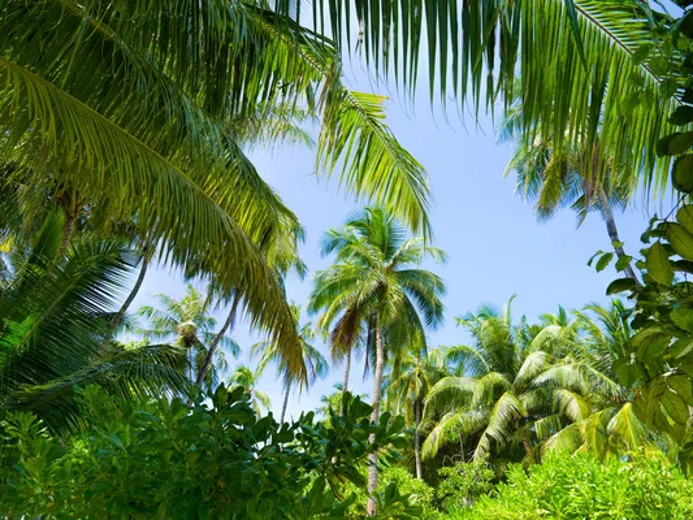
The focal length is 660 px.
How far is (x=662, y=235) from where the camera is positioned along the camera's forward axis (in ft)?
2.76

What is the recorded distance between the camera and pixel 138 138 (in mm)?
3713

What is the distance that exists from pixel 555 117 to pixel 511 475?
572cm

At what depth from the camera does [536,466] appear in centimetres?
629

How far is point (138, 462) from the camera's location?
1.71 m

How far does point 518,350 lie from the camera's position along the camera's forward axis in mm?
23516

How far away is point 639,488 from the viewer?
5.48 m

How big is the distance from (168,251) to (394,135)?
1700mm

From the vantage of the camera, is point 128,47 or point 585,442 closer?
point 128,47

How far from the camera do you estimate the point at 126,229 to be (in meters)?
7.56

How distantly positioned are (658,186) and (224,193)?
372 cm

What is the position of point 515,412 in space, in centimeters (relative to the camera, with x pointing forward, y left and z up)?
(2176, -558, -505)

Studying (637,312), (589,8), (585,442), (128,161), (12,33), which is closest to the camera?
(637,312)

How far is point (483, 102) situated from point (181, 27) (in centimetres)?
136

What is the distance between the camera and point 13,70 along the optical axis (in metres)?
2.85

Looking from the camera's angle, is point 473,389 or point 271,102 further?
point 473,389

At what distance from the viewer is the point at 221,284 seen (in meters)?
4.82

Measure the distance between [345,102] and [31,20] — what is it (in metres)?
1.88

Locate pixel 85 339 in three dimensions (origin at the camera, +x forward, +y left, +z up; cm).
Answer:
(692, 277, -85)

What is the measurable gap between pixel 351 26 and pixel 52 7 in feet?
6.32

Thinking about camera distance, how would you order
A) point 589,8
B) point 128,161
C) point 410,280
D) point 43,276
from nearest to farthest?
1. point 589,8
2. point 128,161
3. point 43,276
4. point 410,280

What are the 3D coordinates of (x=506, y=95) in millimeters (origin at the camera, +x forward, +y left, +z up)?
(1358, -329, 339)
